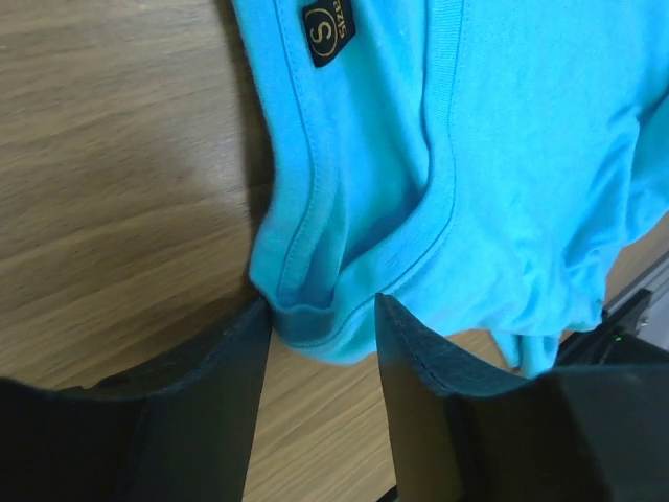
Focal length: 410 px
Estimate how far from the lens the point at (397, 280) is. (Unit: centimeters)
15.5 cm.
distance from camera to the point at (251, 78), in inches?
4.8 in.
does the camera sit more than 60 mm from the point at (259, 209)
Yes.
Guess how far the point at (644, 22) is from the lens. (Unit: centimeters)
22.6 cm.
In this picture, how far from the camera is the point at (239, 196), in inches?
5.2 in.
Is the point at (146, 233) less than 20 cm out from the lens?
Yes.
